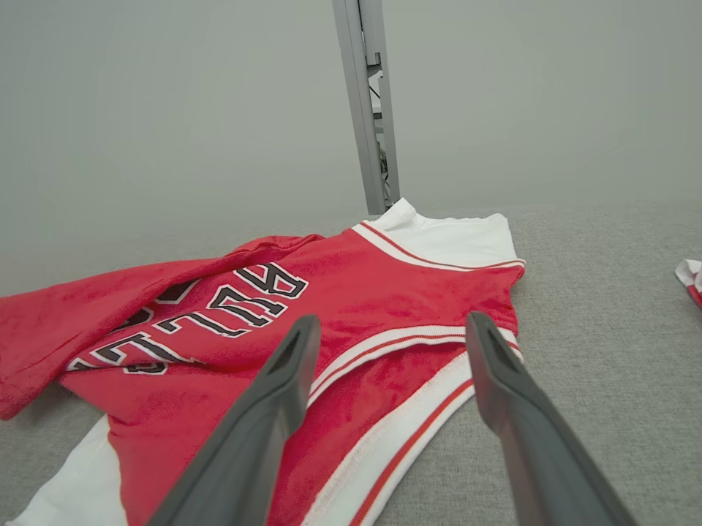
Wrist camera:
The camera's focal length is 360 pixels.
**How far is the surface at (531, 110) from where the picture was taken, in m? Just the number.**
0.575

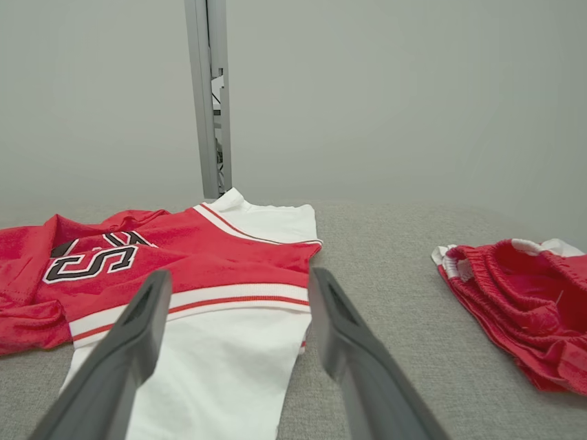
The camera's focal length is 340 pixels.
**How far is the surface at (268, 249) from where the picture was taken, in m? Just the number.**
0.305

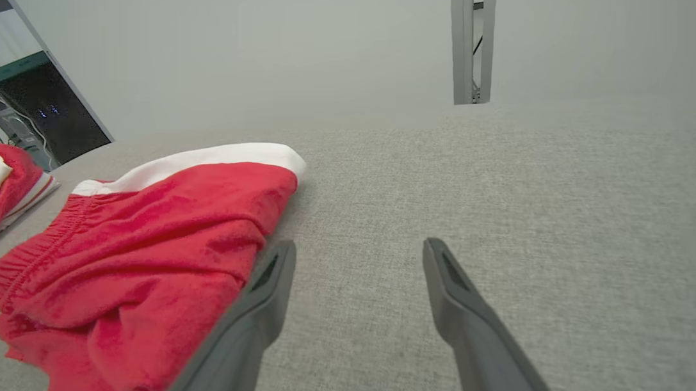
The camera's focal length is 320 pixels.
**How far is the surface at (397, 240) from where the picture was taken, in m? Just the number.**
0.177

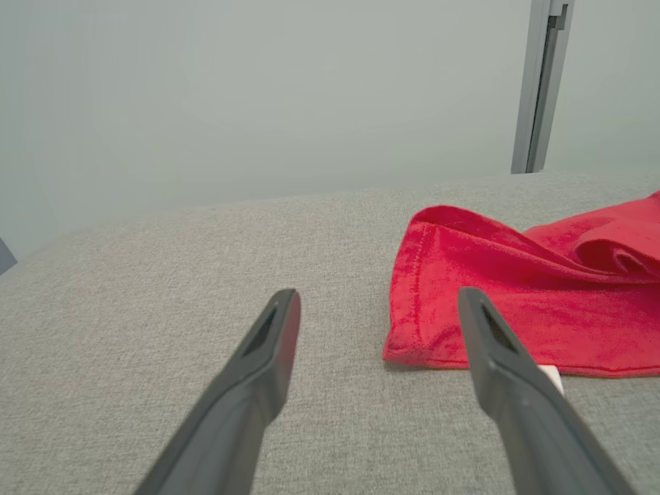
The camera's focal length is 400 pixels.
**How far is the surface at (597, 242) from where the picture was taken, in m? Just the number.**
0.180

